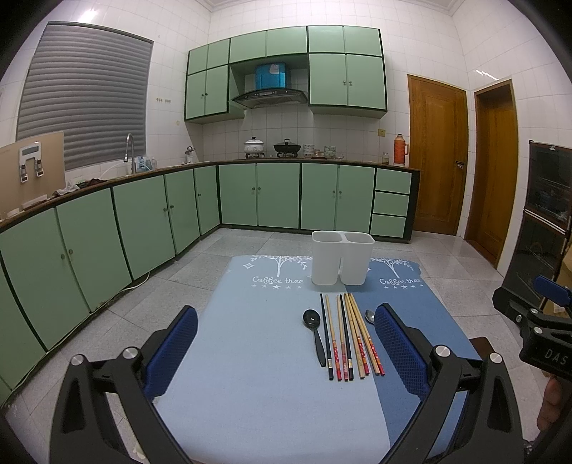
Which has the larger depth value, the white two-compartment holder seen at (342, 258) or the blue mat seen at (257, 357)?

white two-compartment holder

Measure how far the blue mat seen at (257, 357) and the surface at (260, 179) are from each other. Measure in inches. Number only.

81.1

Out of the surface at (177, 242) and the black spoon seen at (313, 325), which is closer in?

black spoon seen at (313, 325)

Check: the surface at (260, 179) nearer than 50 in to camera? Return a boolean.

false

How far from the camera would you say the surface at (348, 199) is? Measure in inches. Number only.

81.1

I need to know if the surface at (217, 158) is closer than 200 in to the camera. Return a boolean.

true

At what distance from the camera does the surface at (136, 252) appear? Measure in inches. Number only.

51.3

